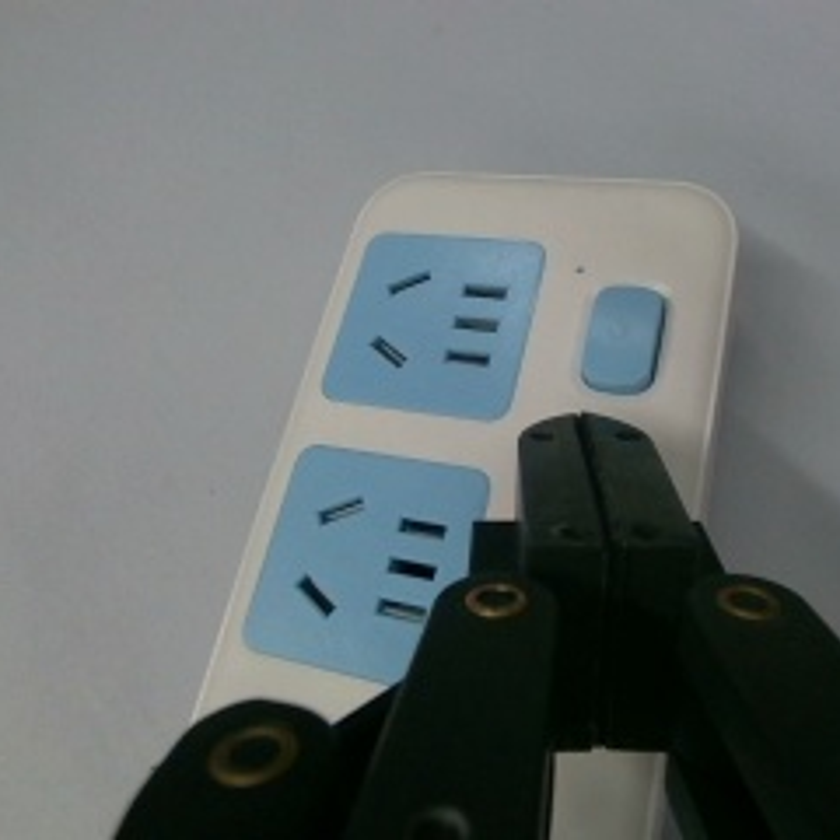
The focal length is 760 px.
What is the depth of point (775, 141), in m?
0.162
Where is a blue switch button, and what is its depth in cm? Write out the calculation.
Location: (624, 334)
Opposite edges: (589, 334), (658, 346)
Apparent size = √((658 − 589)² + (346 − 334)²) = 70 px
True size ≈ 1.1 cm
Distance = focal length × true size ÷ apparent size = 760 × 1.1 ÷ 70 = 11.9 cm
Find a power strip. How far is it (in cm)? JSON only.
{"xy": [460, 435], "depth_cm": 11.9}
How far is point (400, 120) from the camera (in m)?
0.185
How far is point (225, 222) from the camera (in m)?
0.188
